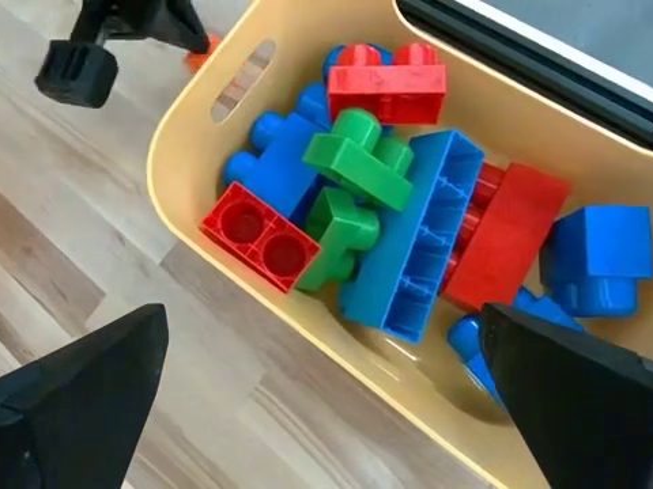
Tapping the small red block seen at [255, 232] on its left side as the camera sees it: will that move the small red block seen at [255, 232] away from the blue block seen at [388, 299]?
no

If a zoomed-in crop is centered on the small red block seen at [255, 232] and I want it on the blue block seen at [388, 299] instead, which way do I slide the crop, right or left?
right

